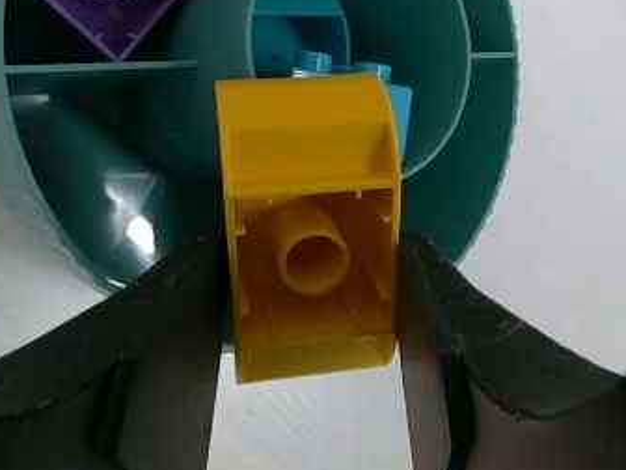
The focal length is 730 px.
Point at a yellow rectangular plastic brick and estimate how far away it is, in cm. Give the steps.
Location: (308, 144)
Opposite edges: (304, 76), (326, 372)
Span in the image = sqrt((326 - 304)**2 + (372 - 76)**2) = 297 px
Physical span ~ 5.8 cm
Depth = focal length * physical span / span in the image = 730 * 5.8 / 297 = 14.3 cm
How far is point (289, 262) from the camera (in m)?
0.142
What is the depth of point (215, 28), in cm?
15.9
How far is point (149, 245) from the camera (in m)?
0.247
